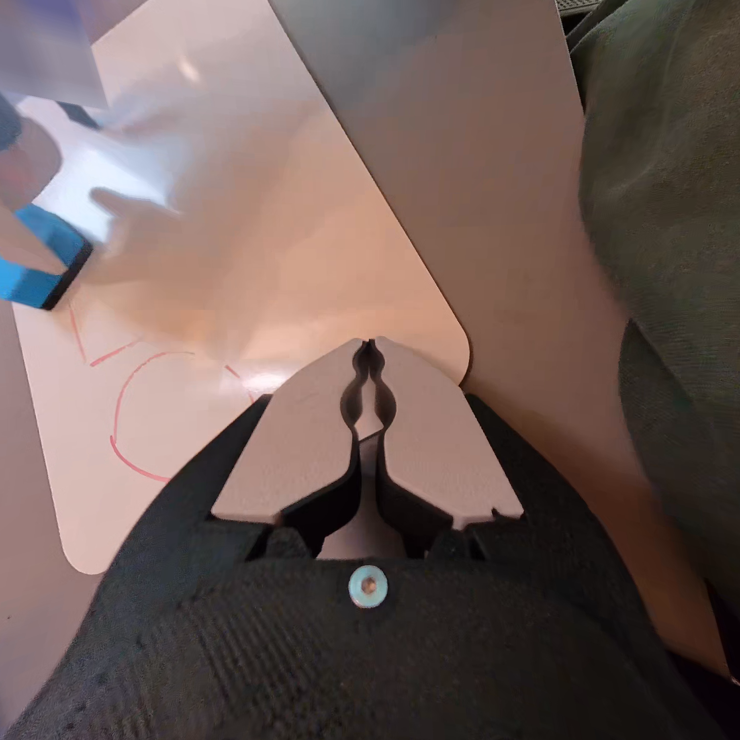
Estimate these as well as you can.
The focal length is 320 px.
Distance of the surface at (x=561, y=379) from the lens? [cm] The surface at (x=561, y=379) sits about 13.1 cm away.
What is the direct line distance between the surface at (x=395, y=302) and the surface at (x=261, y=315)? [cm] I get 6.9 cm.
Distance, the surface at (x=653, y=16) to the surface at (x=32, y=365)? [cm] Close to 35.1 cm.
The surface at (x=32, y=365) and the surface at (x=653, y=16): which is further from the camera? The surface at (x=32, y=365) is further away.
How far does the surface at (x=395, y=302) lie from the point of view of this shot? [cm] 15.0 cm.
